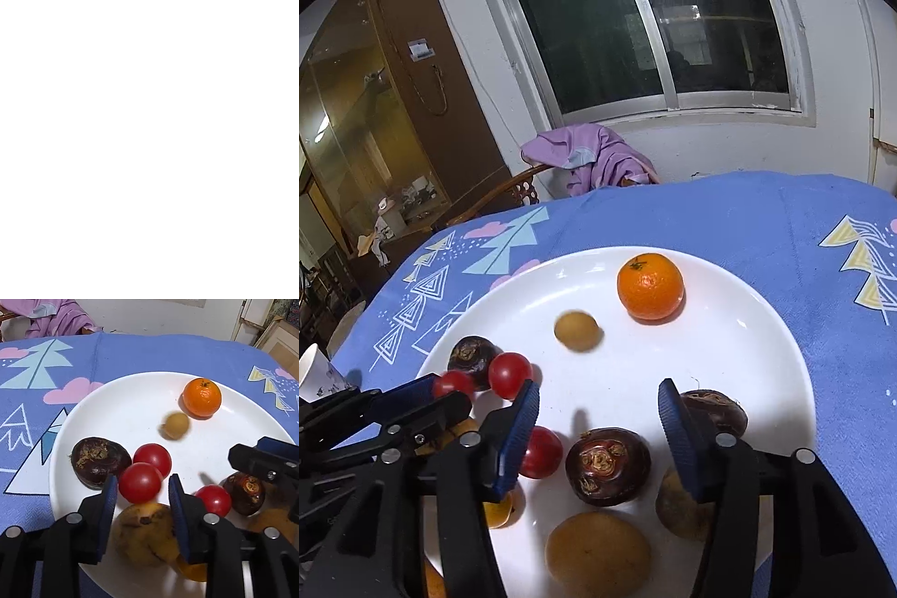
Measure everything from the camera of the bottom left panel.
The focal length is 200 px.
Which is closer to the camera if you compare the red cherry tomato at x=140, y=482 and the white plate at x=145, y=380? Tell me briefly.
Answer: That would be the red cherry tomato.
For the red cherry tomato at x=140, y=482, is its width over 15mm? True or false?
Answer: True
